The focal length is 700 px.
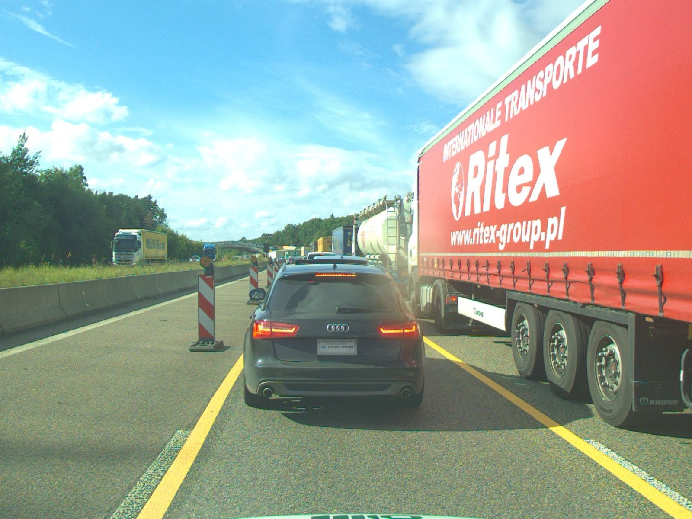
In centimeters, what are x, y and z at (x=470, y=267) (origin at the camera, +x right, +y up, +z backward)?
(213, -13, -1202)

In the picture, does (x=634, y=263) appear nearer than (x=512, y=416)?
Yes

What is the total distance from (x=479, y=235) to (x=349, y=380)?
563 centimetres

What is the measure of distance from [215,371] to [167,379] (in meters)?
0.78

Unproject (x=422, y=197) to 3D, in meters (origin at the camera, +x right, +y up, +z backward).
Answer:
(1.87, 1.45, -17.12)

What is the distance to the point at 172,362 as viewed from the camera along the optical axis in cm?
1020

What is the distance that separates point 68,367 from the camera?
9.55 metres

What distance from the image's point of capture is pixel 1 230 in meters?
62.0

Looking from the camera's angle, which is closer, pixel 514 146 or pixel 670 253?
pixel 670 253

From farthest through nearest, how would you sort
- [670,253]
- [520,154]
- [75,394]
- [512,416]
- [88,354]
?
[88,354]
[520,154]
[75,394]
[512,416]
[670,253]

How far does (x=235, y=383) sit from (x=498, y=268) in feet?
13.7

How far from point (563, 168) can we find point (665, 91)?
220cm

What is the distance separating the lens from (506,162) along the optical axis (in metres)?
9.86

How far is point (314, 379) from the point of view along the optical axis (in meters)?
6.33

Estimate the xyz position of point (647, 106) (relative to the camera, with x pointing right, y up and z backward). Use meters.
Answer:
(2.52, 1.22, -5.89)

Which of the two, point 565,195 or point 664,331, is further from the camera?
point 565,195

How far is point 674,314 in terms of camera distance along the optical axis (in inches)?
214

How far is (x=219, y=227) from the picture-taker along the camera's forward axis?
38.3ft

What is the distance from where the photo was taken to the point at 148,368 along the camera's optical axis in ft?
31.4

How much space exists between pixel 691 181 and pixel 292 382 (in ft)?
11.8

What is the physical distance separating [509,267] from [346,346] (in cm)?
413

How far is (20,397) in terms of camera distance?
7502 mm

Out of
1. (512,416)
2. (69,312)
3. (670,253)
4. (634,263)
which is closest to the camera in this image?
(670,253)
